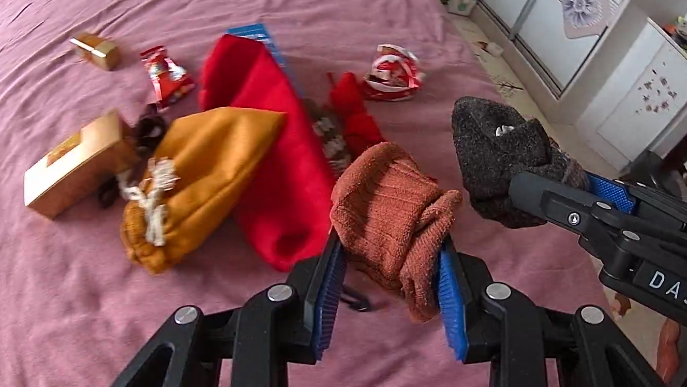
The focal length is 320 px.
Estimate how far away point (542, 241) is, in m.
0.287
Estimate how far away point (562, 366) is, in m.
0.061
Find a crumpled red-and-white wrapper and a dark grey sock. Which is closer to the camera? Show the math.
Crumpled red-and-white wrapper: pixel (394, 71), depth ≈ 36.2 cm
Dark grey sock: pixel (496, 145), depth ≈ 14.7 cm
Comparison: 14.7 < 36.2
Answer: dark grey sock
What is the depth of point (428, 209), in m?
0.107
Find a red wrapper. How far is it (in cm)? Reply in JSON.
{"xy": [166, 75], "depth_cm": 27.3}
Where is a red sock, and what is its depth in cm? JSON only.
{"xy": [354, 109], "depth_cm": 29.7}
